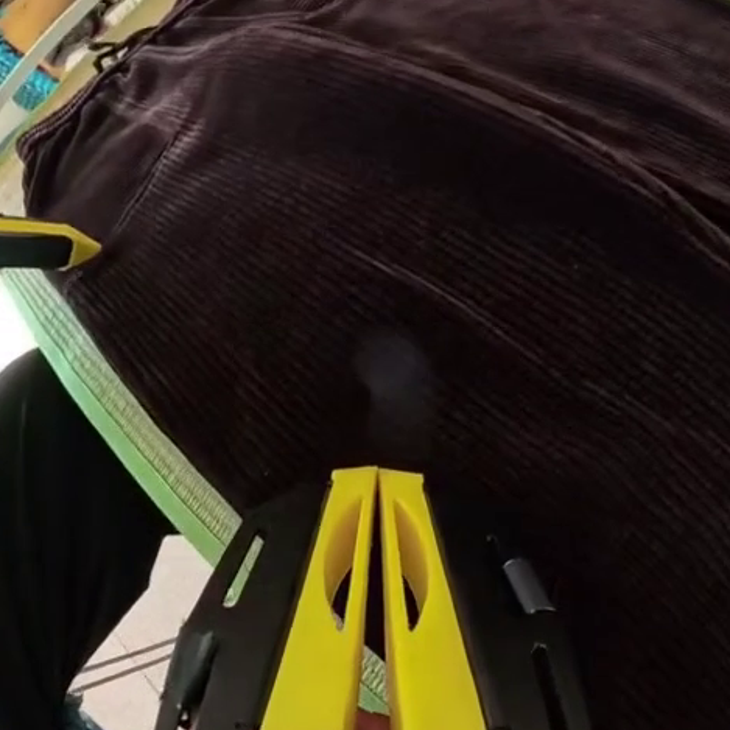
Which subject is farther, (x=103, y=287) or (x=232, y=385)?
(x=103, y=287)

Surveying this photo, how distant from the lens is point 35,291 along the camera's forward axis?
0.975 feet

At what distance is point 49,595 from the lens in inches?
9.03

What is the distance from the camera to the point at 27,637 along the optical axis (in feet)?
0.67

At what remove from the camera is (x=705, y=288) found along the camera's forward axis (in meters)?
0.15

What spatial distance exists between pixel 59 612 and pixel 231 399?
22.3 centimetres

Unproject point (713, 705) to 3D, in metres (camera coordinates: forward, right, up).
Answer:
(0.089, 0.127, -0.109)

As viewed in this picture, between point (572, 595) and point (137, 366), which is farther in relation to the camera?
point (137, 366)

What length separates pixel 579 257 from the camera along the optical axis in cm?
16.9

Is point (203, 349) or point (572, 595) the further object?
point (203, 349)

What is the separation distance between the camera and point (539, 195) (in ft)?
0.60

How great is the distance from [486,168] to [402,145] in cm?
4.6

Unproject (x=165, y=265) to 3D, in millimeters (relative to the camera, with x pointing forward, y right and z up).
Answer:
(246, -115, 63)

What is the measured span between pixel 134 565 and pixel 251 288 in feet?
0.78

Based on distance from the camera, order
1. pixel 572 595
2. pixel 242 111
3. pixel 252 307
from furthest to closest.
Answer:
pixel 242 111
pixel 252 307
pixel 572 595

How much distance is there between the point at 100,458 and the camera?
0.908ft

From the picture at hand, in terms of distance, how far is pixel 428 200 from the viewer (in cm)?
20.0

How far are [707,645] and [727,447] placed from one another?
0.236ft

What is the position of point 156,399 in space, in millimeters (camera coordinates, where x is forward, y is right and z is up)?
(213, -108, -13)

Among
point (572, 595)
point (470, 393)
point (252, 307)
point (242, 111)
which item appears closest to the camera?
point (572, 595)

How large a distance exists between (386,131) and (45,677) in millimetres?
410

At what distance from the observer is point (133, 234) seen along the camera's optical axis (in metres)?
0.27

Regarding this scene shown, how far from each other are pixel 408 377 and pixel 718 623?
0.494 ft
